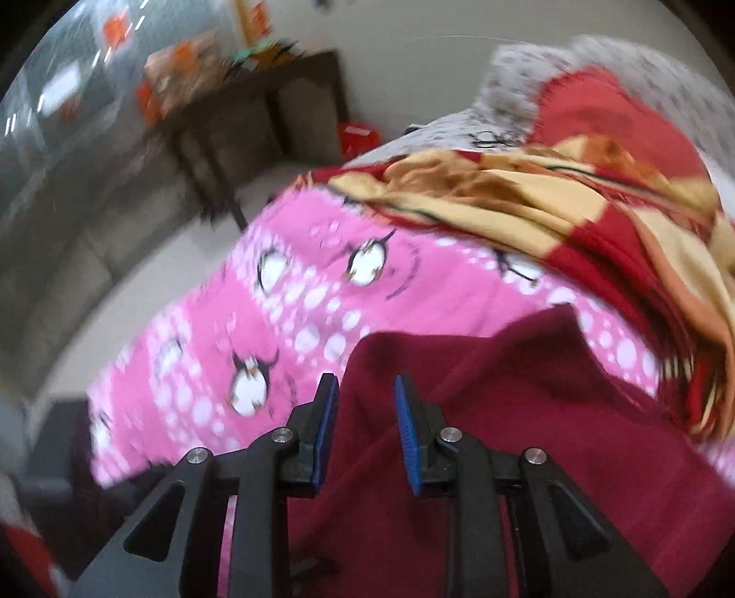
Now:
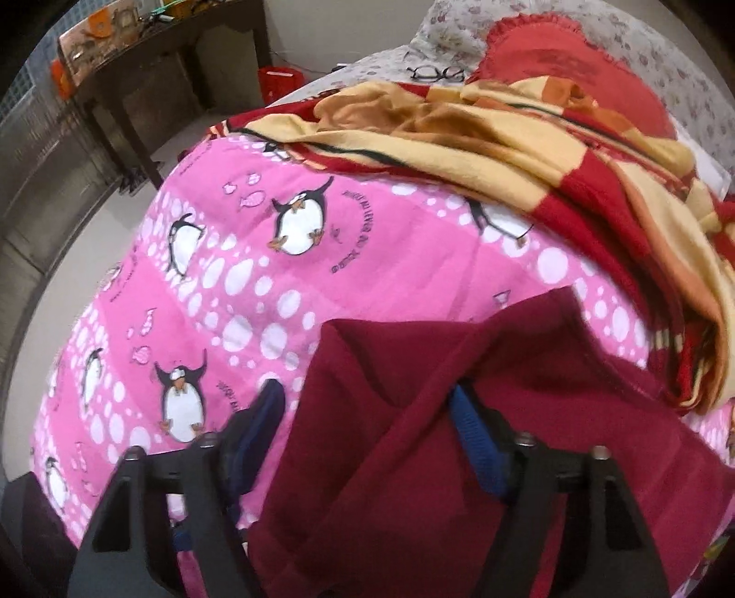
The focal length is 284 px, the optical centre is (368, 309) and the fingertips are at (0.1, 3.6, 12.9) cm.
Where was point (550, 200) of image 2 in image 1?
[563, 248]
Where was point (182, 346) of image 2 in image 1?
[259, 343]
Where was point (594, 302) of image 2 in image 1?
[599, 332]
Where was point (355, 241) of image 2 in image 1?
[405, 278]
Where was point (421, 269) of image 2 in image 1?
[452, 300]
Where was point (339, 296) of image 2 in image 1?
[389, 315]
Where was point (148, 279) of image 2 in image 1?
[235, 292]
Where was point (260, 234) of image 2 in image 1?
[335, 268]
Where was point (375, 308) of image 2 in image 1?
[414, 325]
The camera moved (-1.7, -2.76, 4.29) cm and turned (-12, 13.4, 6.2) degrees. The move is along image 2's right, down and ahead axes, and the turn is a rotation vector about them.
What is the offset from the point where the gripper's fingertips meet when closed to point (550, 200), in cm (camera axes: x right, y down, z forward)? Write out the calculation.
Same point in image 1: (563, 248)
Lens distortion: noticeable, but triangulation still works here
Corrected for the turn = (563, 248) rotated by (12, -13.4, -6.2) degrees = (477, 177)
Disparity in x = 477 - 550 = -73 px
Pixels from centre = 477 - 368 = 109 px
Depth = (focal length * move right - pixels from centre * move ahead) / disparity = (284 * (-1.7) - 109 * 4.29) / (-73) = (-482.8 - 467.61) / (-73) = -950.41 / (-73) = 13.0 cm
Right of the camera: about 10.5 cm
Down from the camera: about -6.3 cm
Offset = (right, down, depth) - fingertips = (10.5, -6.3, 13.0) - (0.1, 3.6, 12.9) = (10.4, -9.9, 0.1) cm
Would the fingertips close on that exact spot? no
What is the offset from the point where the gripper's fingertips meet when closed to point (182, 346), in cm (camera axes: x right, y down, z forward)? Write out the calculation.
Same point in image 1: (259, 343)
Lens distortion: too large to triangulate
Depth by eye: about 15.2 cm
Right of the camera: about -11.9 cm
Down from the camera: about 2.4 cm
Offset = (right, down, depth) - fingertips = (-11.9, 2.4, 15.2) - (0.1, 3.6, 12.9) = (-12.0, -1.2, 2.3) cm
Would the fingertips close on that exact spot? no
